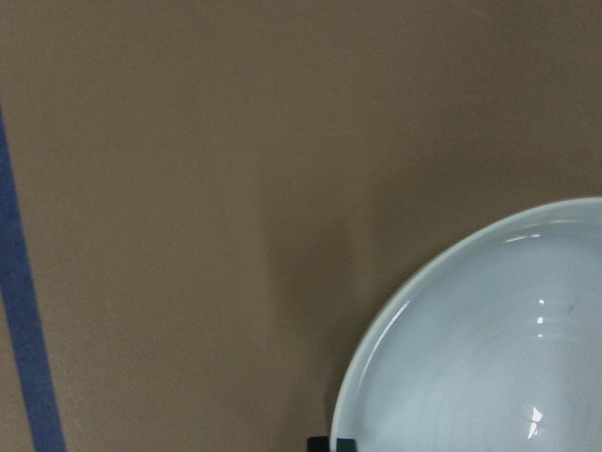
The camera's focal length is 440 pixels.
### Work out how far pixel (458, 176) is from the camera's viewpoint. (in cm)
Close to 14.9 centimeters.

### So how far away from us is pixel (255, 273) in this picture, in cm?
Looks like 14.5 centimeters.

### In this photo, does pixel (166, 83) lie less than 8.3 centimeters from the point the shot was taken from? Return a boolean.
false

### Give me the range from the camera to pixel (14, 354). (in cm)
That's 13.9 centimeters.

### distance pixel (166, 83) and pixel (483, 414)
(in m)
Somewhere around 0.158 meters.

